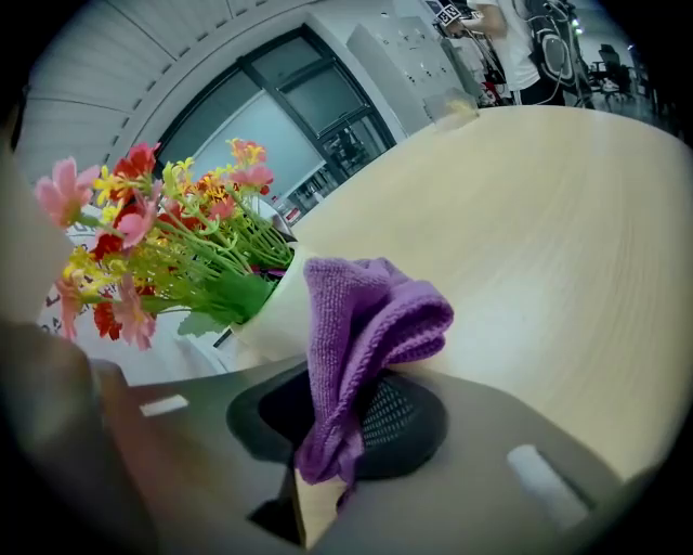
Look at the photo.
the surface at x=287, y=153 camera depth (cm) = 180
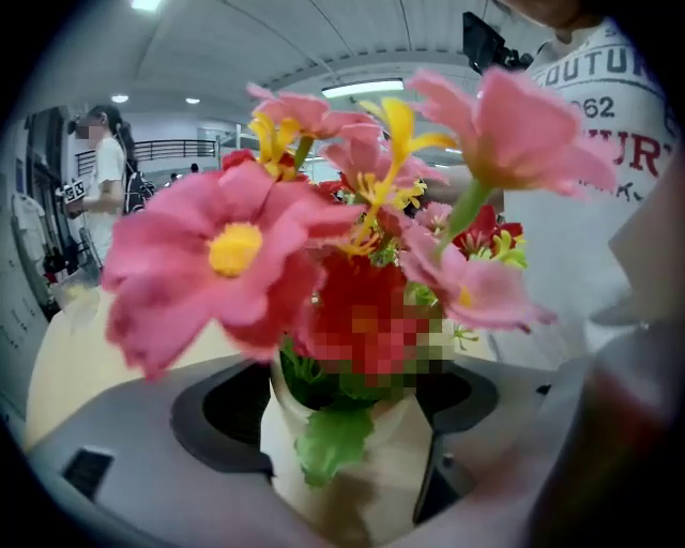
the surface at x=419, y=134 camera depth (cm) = 365
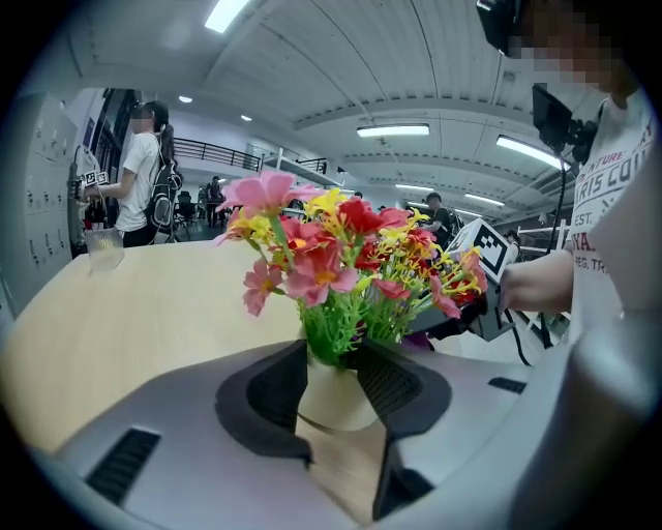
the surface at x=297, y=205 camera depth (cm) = 337
